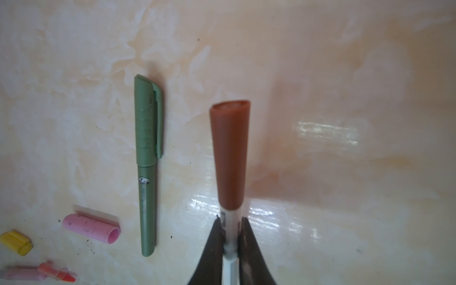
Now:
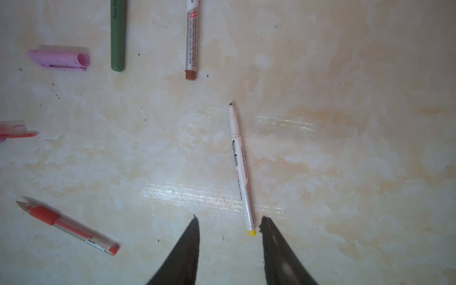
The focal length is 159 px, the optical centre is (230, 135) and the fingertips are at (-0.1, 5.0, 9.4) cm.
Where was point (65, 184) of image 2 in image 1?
out of view
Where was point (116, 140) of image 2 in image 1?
out of view
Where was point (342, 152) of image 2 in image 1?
out of view
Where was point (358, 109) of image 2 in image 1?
out of view
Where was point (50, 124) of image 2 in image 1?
[87, 271]
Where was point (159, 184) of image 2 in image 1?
out of view
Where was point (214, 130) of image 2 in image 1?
out of view
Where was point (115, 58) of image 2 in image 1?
[146, 246]
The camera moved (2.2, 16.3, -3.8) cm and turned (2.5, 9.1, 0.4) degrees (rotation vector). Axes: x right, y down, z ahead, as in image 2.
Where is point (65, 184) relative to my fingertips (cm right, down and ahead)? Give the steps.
In image 1: out of view, so can't triangulate
Estimated depth ≈ 19.3 cm
Right of the camera ≈ -20.1 cm
Down from the camera ≈ 5.6 cm
Offset = (right, down, depth) − fingertips = (-20.1, 5.6, 19.3) − (-0.1, 5.0, 9.4) = (-20.0, 0.6, 9.9) cm
Would closing now pinch that exact spot? no
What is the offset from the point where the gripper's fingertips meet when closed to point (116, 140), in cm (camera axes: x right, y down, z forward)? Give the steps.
In image 1: out of view, so can't triangulate
Estimated depth ≈ 17.7 cm
Right of the camera = (x − centre x) × depth ÷ focal length = (116 − 230) × 17.7 ÷ 159 = -12.7 cm
Down from the camera = (y − centre y) × depth ÷ focal length = (140 − 135) × 17.7 ÷ 159 = 0.6 cm
Offset = (right, down, depth) − fingertips = (-12.7, 0.6, 17.7) − (-0.1, 5.0, 9.4) = (-12.6, -4.4, 8.3) cm
Would closing now pinch that exact spot? no
